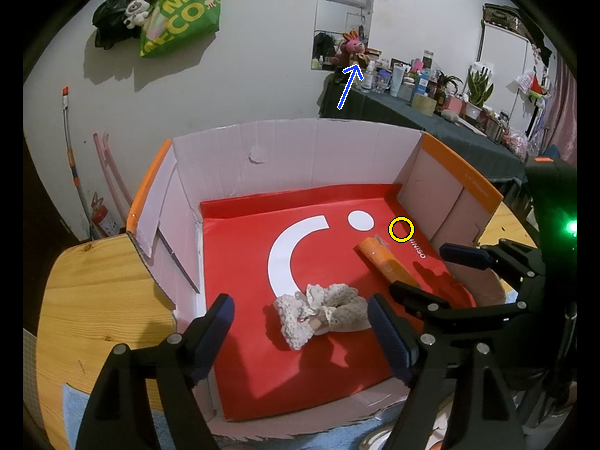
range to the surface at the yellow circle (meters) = 0.240
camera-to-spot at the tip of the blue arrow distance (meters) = 0.683
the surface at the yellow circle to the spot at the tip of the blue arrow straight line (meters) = 0.885
